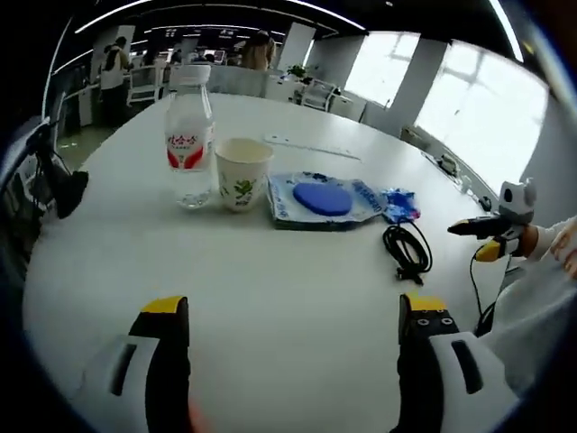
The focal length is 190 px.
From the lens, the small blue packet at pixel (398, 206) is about 37.8 cm away.
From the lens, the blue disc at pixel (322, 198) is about 30.9 cm away.
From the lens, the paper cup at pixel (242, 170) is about 20.2 cm away.
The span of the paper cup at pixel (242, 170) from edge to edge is 6.0 cm.
